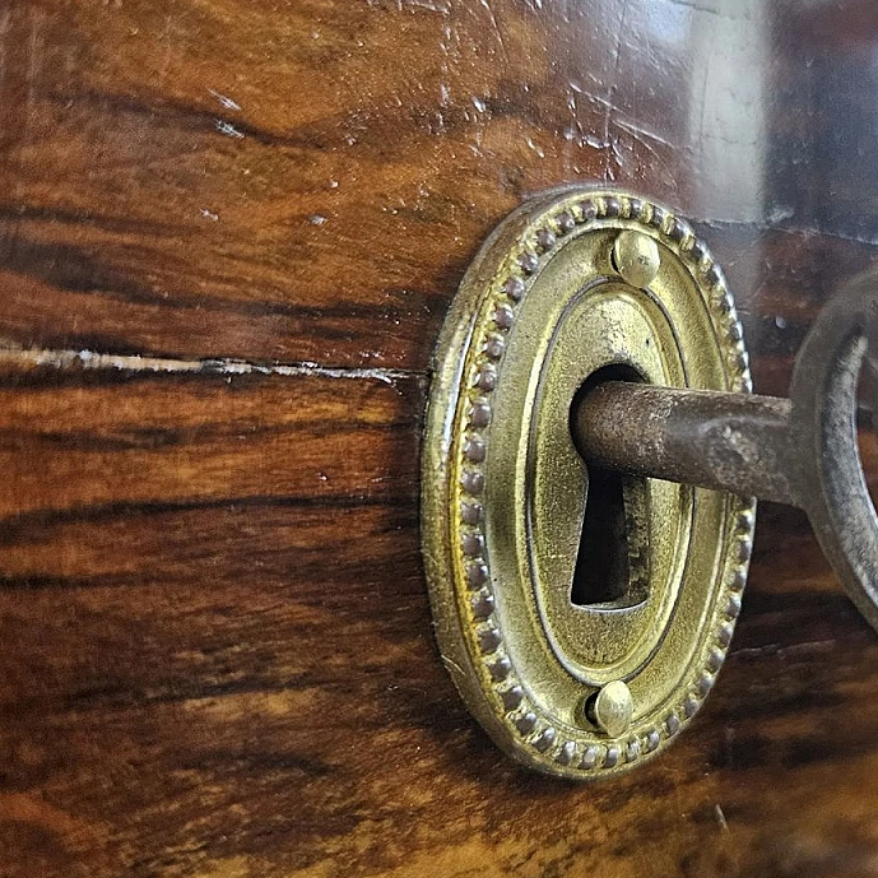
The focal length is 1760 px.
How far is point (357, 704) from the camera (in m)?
0.133
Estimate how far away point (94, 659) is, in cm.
11.9
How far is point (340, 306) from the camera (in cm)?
12.9
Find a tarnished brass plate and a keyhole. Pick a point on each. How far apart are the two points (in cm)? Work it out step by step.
Tarnished brass plate: at (542, 491), depth ≈ 14.0 cm
Keyhole: at (609, 528), depth ≈ 15.0 cm
Gap in the image plane ≈ 0.6 cm
Depth gap = 15.0 - 14.0 = 1.0 cm
Total distance = sqrt(gap in the image plane^2 + depth gap^2) = sqrt(0.6^2 + 1.0^2) = 1.2 cm
